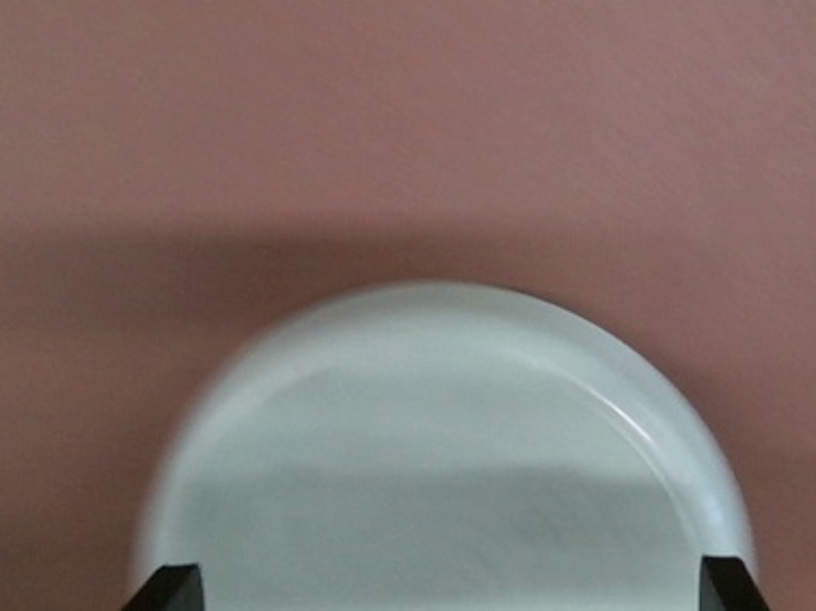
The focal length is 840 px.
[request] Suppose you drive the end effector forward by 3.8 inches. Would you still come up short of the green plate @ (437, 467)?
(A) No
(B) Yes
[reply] A
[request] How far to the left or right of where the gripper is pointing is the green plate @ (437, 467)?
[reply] 0.4 inches left
